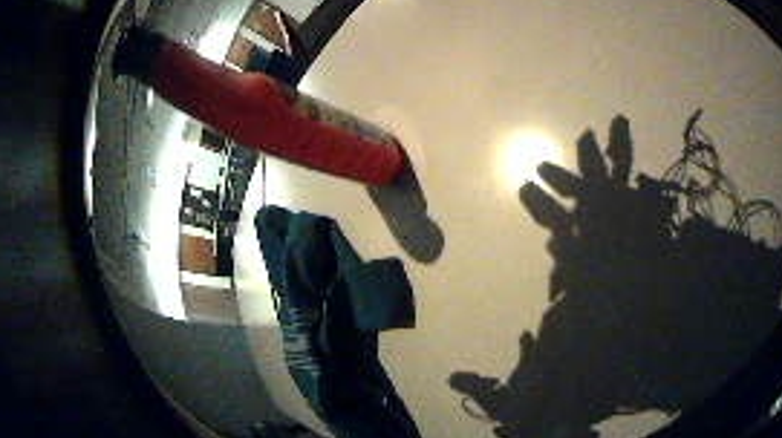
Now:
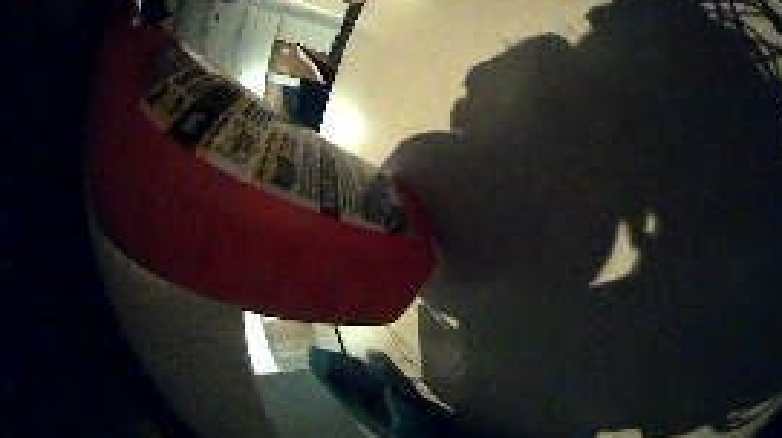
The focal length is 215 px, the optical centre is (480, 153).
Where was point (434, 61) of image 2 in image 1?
[349, 89]
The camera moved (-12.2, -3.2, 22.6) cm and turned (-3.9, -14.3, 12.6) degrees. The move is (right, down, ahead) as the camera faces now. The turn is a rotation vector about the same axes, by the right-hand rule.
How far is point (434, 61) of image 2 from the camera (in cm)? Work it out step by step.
Match in image 1: (349, 89)
Lens distortion: too large to triangulate
Depth by eye ~ 11.6 cm
